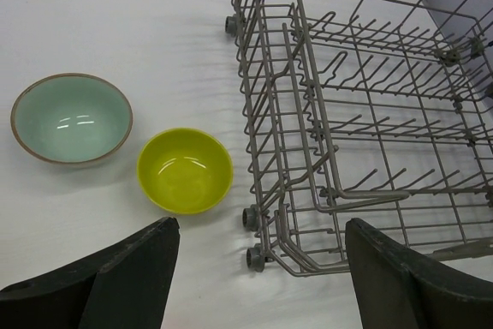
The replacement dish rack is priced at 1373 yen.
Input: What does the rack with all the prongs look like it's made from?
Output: Coated metal wire
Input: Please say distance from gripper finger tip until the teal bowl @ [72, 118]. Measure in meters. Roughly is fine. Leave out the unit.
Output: 0.37
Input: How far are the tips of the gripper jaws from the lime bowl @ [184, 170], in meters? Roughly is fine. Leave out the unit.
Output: 0.32
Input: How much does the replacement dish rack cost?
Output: The replacement dish rack costs 1373 yen.
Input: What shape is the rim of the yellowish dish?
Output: Round
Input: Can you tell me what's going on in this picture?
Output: Two dark gripper fingers reach over a pale surface holding a pale green bowl, a yellow-green bowl and a grey wire rack with small wheels.
